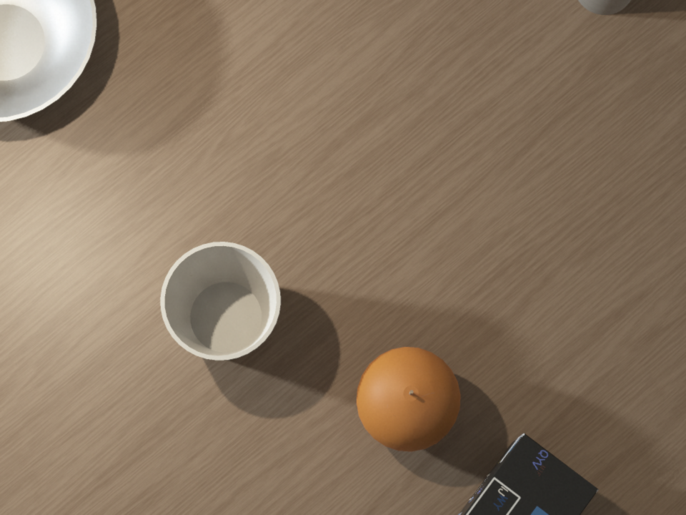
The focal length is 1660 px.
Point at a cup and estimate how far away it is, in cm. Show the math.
Location: (220, 300)
Edge pixels: (167, 274), (273, 327)
Size in the image = sqrt((273 - 167)^2 + (327 - 274)^2) = 119 px
Real size ≈ 8.6 cm
Distance from the camera = focal length * real size / size in the image = 1660 * 8.6 / 119 = 120.0 cm
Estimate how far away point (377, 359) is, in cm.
121.6
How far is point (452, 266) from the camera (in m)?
1.280
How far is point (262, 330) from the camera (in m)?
1.233
